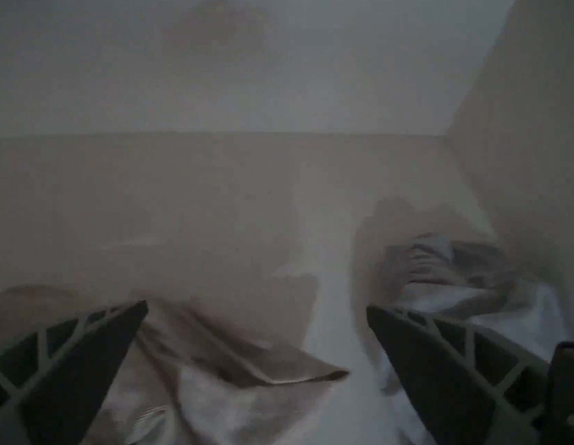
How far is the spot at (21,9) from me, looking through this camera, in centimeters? about 26cm
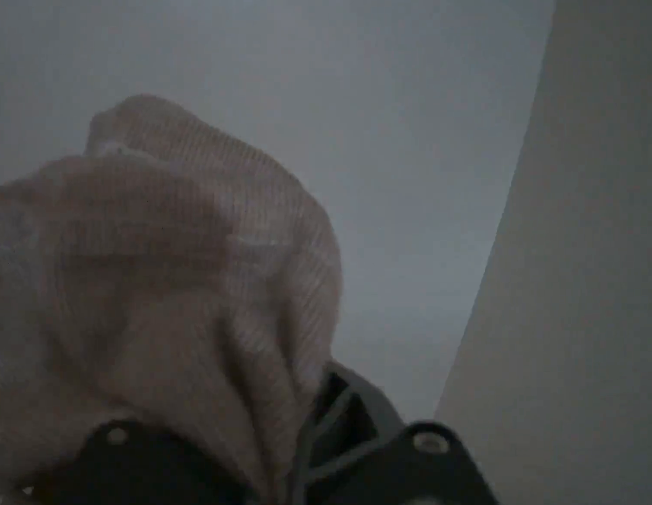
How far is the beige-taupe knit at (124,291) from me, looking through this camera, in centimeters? about 9cm
